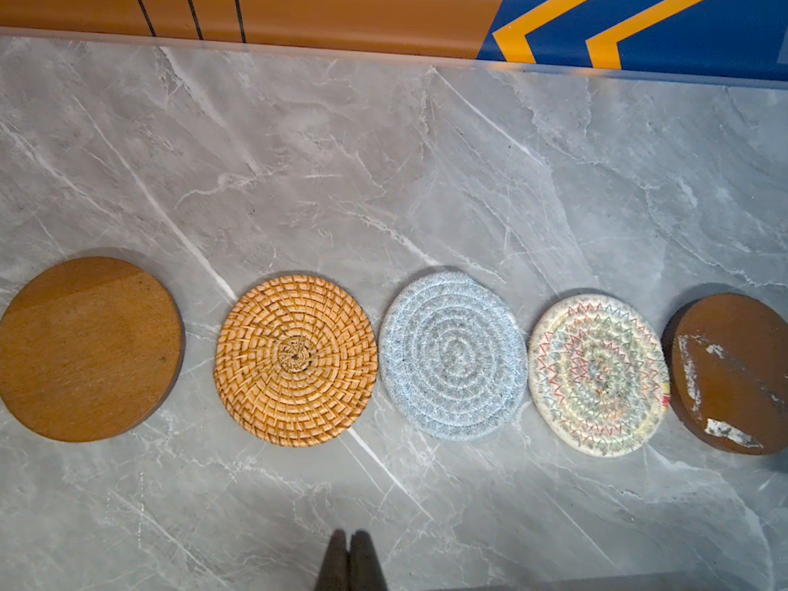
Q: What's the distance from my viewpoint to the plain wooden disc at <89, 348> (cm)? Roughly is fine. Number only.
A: 25
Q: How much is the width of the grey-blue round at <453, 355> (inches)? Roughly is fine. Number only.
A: 4
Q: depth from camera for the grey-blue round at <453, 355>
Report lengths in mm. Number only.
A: 270
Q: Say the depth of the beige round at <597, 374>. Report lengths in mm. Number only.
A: 278
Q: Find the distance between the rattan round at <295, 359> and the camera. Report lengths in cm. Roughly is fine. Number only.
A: 26
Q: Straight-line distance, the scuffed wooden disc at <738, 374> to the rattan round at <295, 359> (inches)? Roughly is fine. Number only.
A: 12
